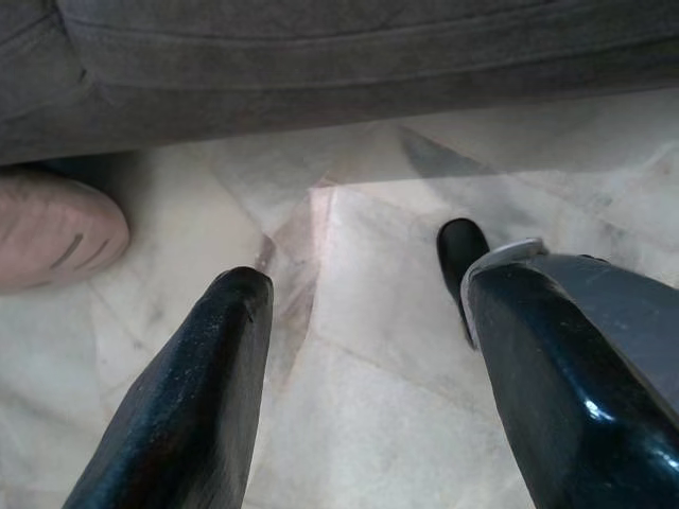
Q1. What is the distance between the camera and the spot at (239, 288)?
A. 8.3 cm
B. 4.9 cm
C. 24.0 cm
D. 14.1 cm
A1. A

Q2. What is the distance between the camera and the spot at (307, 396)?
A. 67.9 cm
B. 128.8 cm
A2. A

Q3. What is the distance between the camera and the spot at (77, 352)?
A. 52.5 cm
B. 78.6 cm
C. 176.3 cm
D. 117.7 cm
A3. B

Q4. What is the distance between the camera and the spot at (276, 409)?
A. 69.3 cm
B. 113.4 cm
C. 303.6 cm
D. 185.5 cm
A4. A

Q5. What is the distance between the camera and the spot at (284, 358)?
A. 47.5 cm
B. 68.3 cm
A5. B

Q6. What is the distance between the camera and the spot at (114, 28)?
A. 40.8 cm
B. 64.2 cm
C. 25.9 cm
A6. C

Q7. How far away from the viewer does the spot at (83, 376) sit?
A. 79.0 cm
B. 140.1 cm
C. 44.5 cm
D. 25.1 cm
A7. A

